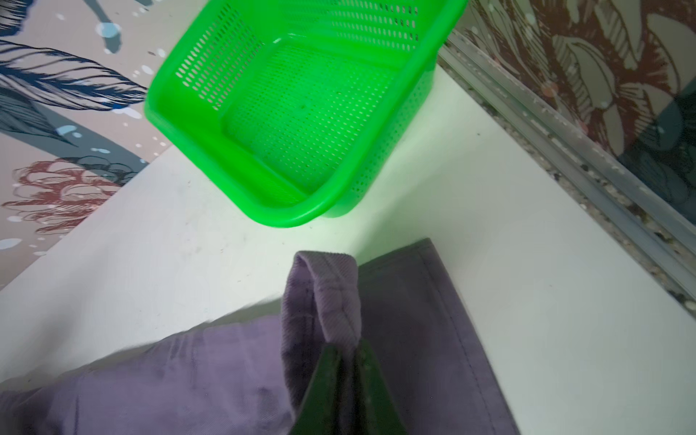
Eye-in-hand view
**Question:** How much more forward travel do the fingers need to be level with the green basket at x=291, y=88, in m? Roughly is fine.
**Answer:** 0.35

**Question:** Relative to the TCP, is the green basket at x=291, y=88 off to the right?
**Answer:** no

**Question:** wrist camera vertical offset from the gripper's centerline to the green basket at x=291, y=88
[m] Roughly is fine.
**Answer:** 0.08 up

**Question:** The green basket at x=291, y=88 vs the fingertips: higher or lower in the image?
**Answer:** higher

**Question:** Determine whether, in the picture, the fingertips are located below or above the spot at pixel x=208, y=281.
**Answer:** below

